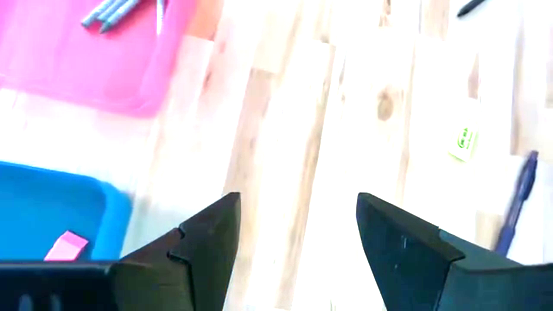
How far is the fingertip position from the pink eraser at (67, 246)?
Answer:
23.9 centimeters
